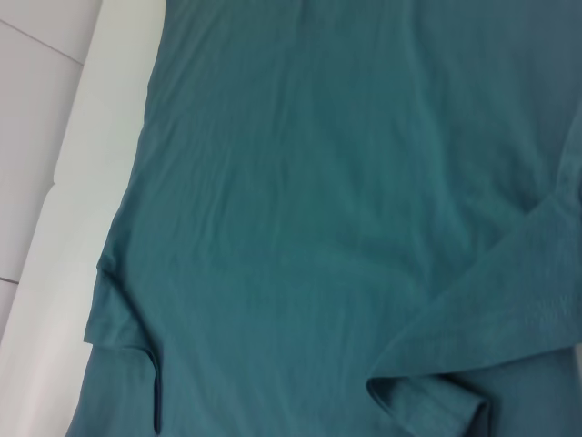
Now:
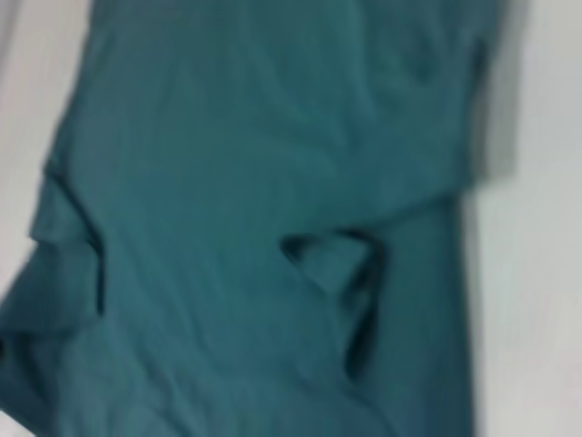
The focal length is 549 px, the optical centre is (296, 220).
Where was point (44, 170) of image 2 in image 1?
[99, 267]
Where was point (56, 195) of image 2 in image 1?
[111, 294]
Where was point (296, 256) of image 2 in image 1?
[385, 398]
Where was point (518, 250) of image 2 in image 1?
out of view
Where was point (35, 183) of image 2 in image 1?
[88, 278]
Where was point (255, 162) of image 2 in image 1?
[328, 279]
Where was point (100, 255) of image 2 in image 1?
[157, 366]
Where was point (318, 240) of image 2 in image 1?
[411, 383]
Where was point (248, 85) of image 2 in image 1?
[318, 194]
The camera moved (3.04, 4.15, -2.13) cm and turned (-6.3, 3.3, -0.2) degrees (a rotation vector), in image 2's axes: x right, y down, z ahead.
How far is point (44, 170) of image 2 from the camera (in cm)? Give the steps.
Same point in image 1: (99, 267)
Lens distortion: small
With the camera's turn undone = (99, 267) rotated by (6.3, -3.3, 0.2) degrees = (63, 206)
Shift in y = 206 - 170 = 36 px
Pixels from centre = 206 - 220 = -14 px
Depth = (focal length × move down - pixels from centre × move ahead) / shift = (549 × 4.15 - (-14) × (-2.13)) / 36 = (2278.35 - 29.82) / 36 = 2248.53 / 36 = 62.5 cm
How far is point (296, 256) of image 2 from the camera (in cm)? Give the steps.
Same point in image 1: (385, 398)
Lens distortion: small
With the camera's turn undone = (385, 398) rotated by (6.3, -3.3, 0.2) degrees = (350, 333)
Shift in y = 333 - 256 = 77 px
Pixels from centre = 333 - 220 = 113 px
Depth = (focal length × move down - pixels from centre × move ahead) / shift = (549 × 4.15 - 113 × (-2.13)) / 77 = (2278.35 - (-240.69)) / 77 = 2519.04 / 77 = 32.7 cm
